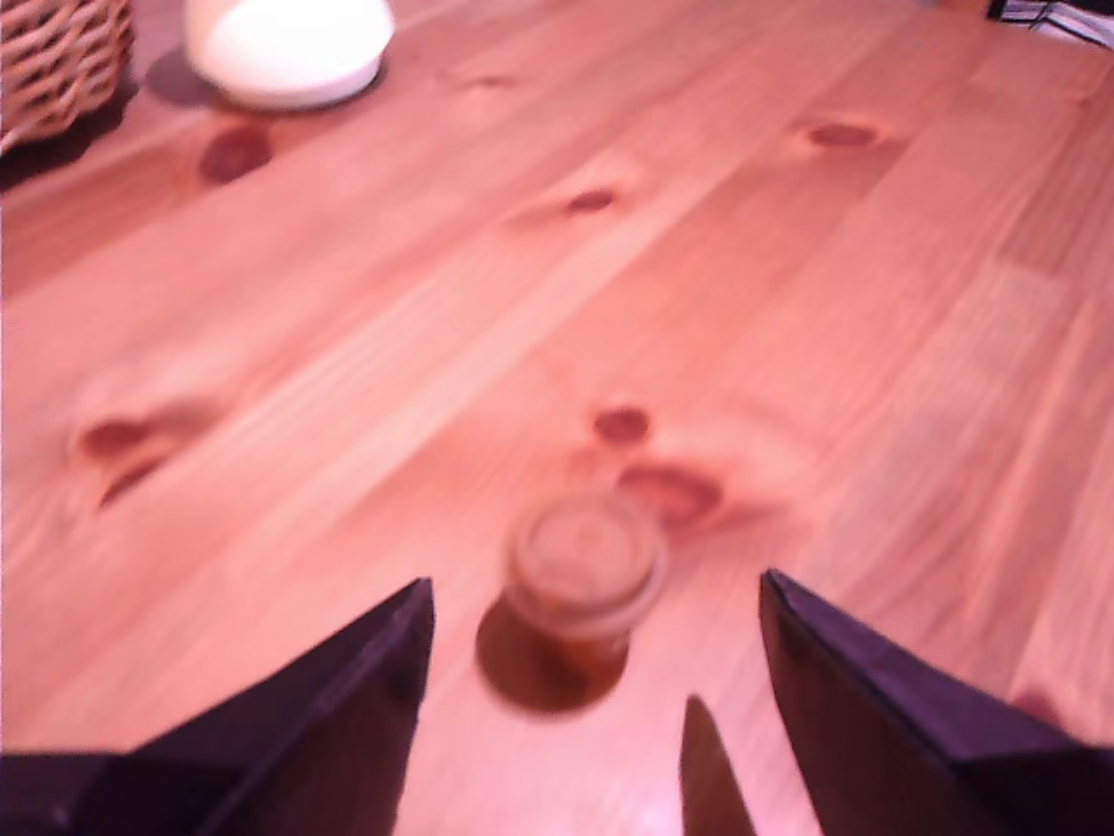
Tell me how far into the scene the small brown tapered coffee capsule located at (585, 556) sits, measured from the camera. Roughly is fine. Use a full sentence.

The range from the camera to the small brown tapered coffee capsule located at (585, 556) is 15 centimetres.

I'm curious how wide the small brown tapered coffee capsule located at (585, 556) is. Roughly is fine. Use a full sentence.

The span of the small brown tapered coffee capsule located at (585, 556) from edge to edge is 3 centimetres.

